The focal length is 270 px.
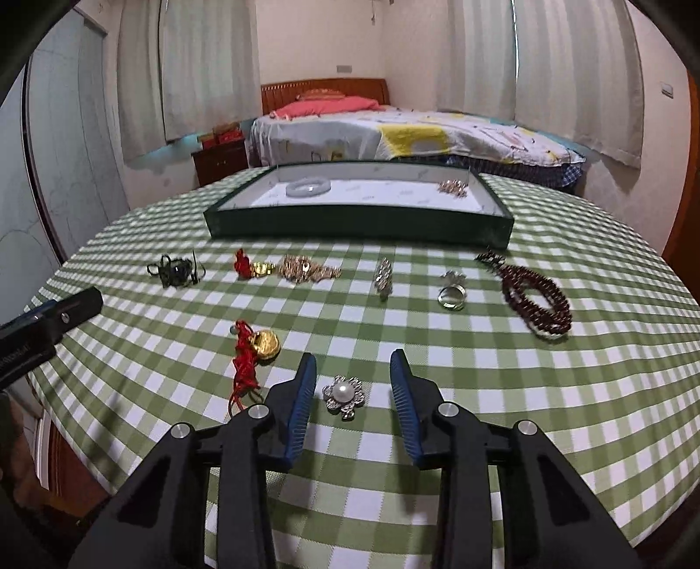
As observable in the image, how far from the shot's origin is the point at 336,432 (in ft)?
0.376

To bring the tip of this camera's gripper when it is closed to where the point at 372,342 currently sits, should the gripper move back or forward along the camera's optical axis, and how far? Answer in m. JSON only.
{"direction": "forward", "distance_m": 0.028}

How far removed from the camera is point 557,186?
39.96 inches

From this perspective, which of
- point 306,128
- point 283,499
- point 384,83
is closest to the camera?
point 283,499

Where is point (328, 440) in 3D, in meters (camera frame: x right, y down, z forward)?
(-0.011, 0.068, 0.111)

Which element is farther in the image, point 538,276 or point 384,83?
point 384,83

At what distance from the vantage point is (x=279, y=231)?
264 millimetres

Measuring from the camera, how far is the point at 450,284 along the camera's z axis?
0.638 feet

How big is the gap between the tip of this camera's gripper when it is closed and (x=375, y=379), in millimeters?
16

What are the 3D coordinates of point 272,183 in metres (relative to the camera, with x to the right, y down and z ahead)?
(-0.134, -0.184, 0.409)

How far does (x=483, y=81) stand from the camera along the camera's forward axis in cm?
128.4

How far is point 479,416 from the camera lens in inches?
4.45

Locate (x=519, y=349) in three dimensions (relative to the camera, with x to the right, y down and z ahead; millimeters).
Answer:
(104, 34, 142)

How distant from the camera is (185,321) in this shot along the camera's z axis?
0.177 meters

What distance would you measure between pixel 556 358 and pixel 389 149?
0.578 m

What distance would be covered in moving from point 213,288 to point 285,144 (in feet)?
4.132

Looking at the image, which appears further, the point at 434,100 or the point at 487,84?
the point at 434,100

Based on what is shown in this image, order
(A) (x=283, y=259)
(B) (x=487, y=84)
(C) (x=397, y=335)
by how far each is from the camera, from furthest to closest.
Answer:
(B) (x=487, y=84)
(A) (x=283, y=259)
(C) (x=397, y=335)

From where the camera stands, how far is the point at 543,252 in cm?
22.9

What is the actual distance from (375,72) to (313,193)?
2927mm

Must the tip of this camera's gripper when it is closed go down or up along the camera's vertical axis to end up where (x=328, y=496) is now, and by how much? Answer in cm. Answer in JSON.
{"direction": "down", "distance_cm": 5.0}

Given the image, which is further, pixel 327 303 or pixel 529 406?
pixel 327 303

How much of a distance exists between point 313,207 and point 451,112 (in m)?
2.196

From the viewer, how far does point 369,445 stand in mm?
109

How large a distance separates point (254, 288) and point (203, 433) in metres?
0.149

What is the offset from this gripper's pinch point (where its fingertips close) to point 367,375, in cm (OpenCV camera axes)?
(0.6, 0.7, 1.0)

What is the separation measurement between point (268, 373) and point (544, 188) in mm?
660
